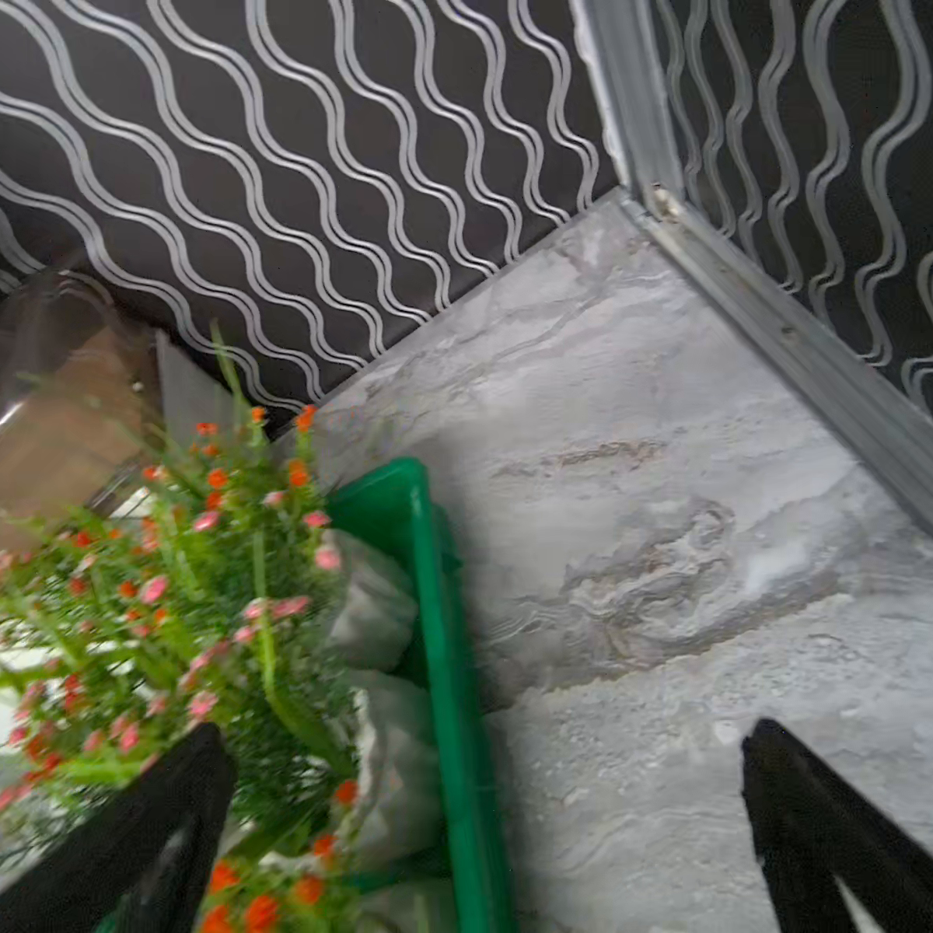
What is the separation between the fingertips and the white pot @ <370, 630>? In cm, please. Digits only.

23.1

